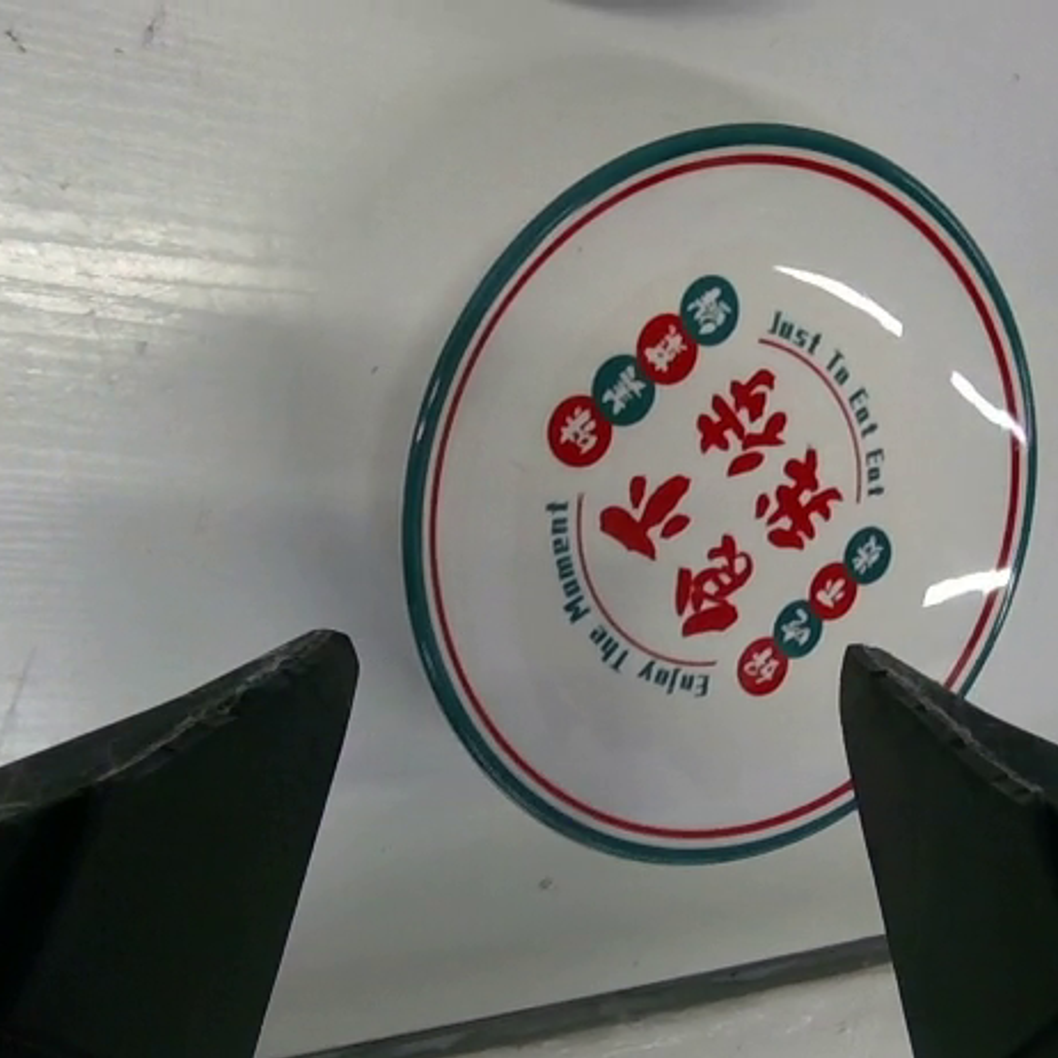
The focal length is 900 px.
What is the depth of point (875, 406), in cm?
28.4
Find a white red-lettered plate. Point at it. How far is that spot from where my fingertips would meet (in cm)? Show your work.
Where the fingertips would meet: pixel (590, 659), depth: about 14.9 cm
White red-lettered plate: pixel (727, 433), depth: about 26.5 cm
Ahead = object depth - fingertip depth = 26.5 - 14.9 = 11.6 cm
Right of the fingertips: about 3.5 cm
Down from the fingertips: about -5.3 cm
Total distance = sqrt(ahead^2 + right^2 + down^2) = sqrt(11.6^2 + 3.5^2 + (-5.3)^2) = 13.2 cm
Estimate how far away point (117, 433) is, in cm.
21.3
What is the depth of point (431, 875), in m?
0.271
